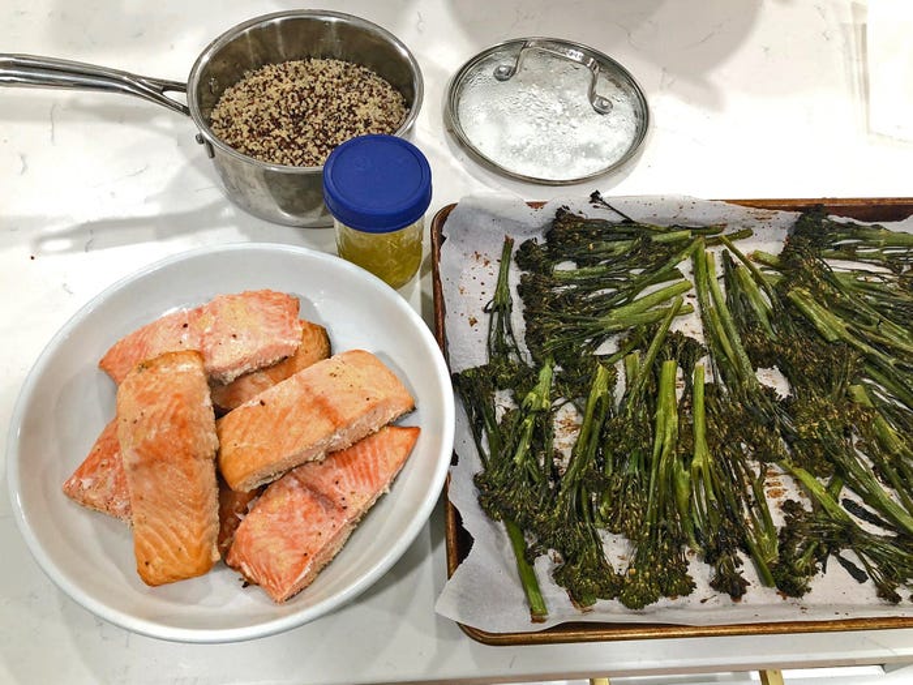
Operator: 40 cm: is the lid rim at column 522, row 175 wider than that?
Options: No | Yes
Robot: No
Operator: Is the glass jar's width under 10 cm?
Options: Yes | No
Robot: Yes
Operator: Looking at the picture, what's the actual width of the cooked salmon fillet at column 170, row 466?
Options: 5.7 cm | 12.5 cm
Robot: 5.7 cm
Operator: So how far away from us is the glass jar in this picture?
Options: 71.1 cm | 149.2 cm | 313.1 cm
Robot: 71.1 cm
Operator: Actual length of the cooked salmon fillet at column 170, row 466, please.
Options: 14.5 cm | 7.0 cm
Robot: 14.5 cm
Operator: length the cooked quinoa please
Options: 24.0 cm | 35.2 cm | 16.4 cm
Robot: 16.4 cm
